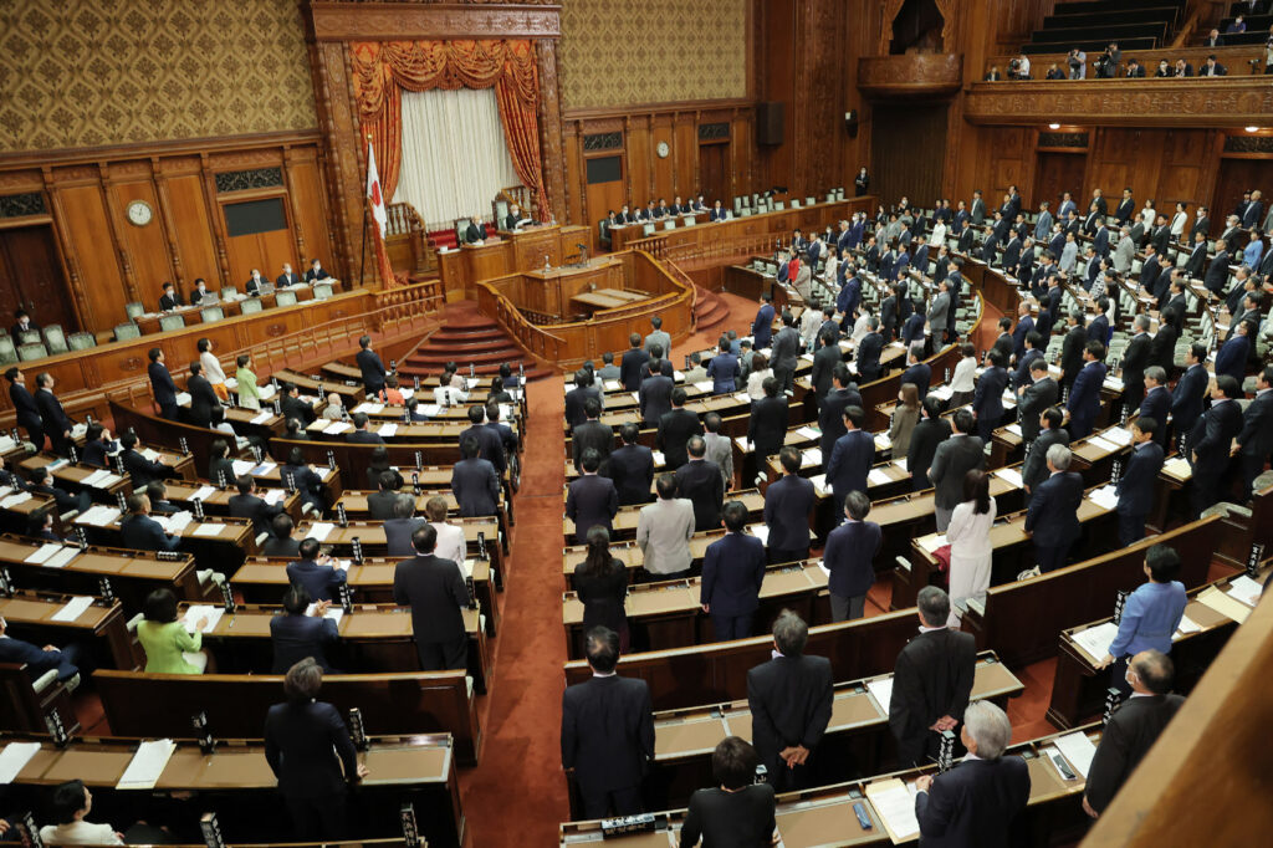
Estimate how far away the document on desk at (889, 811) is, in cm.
374.0
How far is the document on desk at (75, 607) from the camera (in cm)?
586.7
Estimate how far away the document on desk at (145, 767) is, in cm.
433.2
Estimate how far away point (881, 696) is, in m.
4.559
